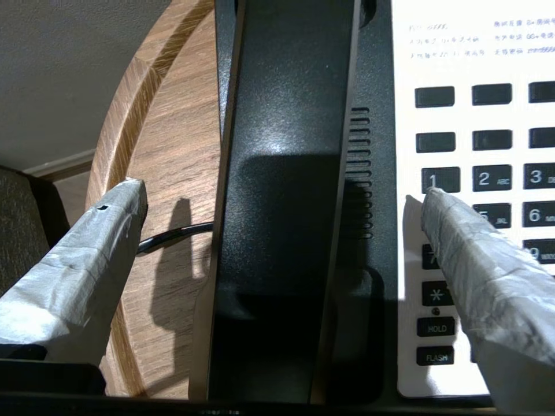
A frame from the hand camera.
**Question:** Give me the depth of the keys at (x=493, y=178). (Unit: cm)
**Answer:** 17.3 centimetres

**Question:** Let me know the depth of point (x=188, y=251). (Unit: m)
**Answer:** 0.205 metres

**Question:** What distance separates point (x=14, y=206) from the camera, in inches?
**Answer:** 22.8 inches

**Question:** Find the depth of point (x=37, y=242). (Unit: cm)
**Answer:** 61.5 centimetres

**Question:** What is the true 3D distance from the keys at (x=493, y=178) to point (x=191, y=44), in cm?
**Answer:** 17.2 centimetres

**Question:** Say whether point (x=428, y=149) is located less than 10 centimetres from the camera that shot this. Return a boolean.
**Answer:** false

